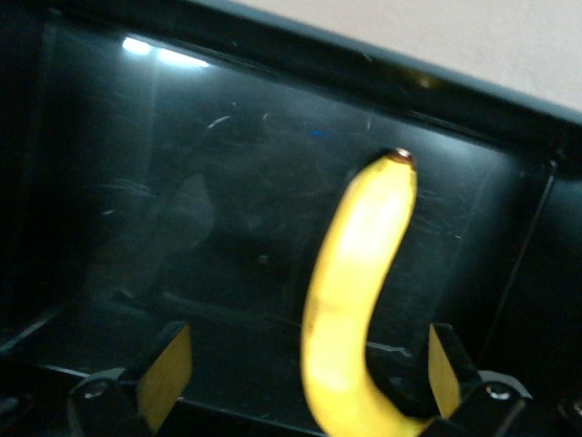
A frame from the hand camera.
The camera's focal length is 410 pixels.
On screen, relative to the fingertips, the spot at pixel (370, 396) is lower.
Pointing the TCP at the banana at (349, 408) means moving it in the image down.
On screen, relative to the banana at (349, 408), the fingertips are higher.
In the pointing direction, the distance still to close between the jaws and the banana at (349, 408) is 0.052 metres.
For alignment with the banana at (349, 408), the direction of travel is right.
